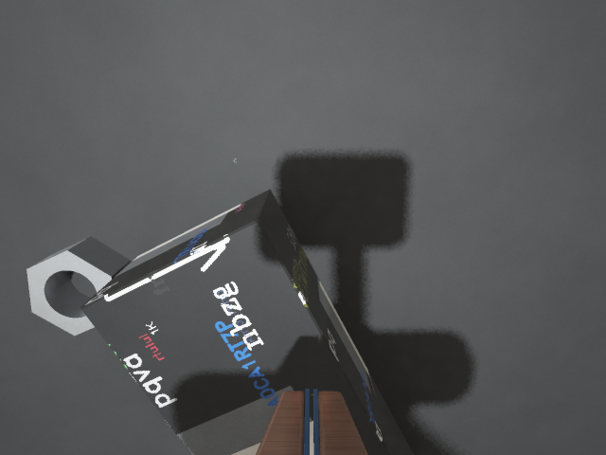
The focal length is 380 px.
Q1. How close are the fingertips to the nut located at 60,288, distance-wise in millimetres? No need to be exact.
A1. About 153 millimetres

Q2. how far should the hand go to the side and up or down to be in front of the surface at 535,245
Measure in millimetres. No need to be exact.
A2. 115 millimetres right, 11 millimetres up

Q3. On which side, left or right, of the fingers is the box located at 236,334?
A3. Left

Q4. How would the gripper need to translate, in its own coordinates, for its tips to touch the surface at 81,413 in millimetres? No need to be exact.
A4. 134 millimetres left, 93 millimetres down, 100 millimetres forward

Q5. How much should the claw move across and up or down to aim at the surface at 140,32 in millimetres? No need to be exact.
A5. 74 millimetres left, 109 millimetres up

